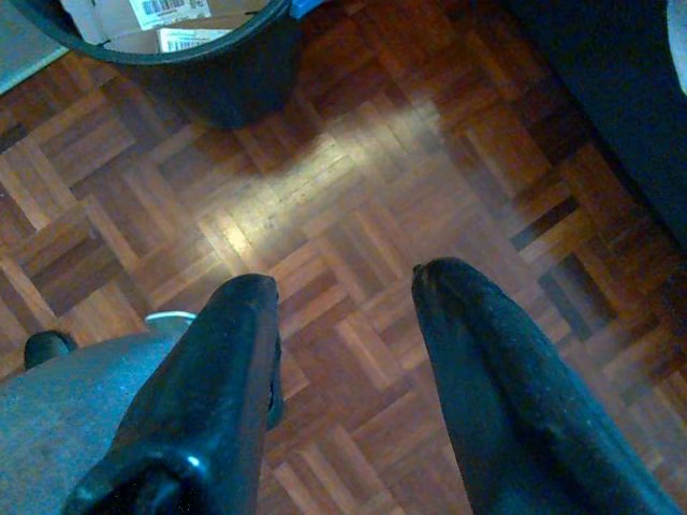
sensor-to-spot at (390,296) distance: 0.655 m
farther item, the spot at (666,48) vs the spot at (146,202): the spot at (146,202)
3D dist the spot at (146,202) to the spot at (592,283): 0.694 m
the spot at (492,62) camera range: 0.664 m
3D dist the spot at (666,48) to the spot at (390,296): 0.440 m
depth to the spot at (592,283): 0.670 m
measured depth of the spot at (615,225): 0.671 m
